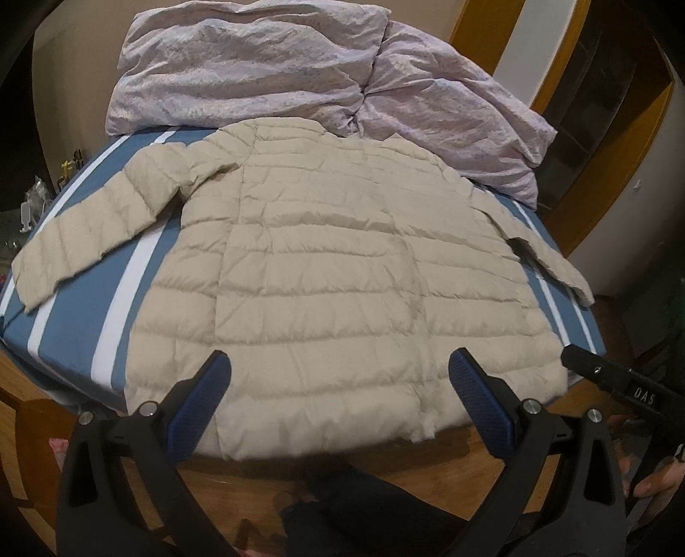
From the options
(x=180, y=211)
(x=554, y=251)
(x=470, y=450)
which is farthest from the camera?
(x=470, y=450)

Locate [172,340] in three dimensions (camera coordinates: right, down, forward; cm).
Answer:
(-14.2, 5.2, 18.5)

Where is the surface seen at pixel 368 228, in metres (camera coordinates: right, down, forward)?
(0.033, -0.063, 0.322)

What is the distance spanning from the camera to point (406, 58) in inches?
16.44

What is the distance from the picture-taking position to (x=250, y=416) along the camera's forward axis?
176mm

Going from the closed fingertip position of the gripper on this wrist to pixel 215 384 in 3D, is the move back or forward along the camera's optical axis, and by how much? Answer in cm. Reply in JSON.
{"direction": "back", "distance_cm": 3.8}

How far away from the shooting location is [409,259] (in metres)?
0.302

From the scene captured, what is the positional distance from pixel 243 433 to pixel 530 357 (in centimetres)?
33.9

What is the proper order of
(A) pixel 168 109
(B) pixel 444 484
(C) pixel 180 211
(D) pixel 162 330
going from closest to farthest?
(D) pixel 162 330 < (C) pixel 180 211 < (A) pixel 168 109 < (B) pixel 444 484

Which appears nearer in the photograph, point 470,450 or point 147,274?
point 147,274

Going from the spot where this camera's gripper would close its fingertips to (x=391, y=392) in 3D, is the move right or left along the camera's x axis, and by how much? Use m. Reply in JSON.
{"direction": "right", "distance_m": 0.042}

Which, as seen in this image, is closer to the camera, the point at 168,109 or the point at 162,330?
the point at 162,330

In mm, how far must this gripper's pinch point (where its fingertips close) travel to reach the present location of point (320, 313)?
106

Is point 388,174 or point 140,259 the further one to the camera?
point 388,174

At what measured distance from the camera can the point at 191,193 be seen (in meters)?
0.281

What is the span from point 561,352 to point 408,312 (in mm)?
272

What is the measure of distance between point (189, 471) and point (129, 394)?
0.803m

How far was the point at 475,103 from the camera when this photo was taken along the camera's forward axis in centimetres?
45.7

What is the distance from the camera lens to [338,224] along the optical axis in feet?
1.024

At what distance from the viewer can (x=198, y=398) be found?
0.077 meters

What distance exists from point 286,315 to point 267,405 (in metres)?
0.080

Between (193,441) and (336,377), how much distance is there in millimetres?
146

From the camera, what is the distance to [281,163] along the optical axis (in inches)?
14.75

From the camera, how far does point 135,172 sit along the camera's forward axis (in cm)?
27.6

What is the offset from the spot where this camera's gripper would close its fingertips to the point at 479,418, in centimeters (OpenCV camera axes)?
(5.2, 1.7, -5.2)

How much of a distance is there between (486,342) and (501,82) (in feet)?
2.544

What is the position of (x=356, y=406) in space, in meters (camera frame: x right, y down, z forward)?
(0.012, 0.098, 0.189)
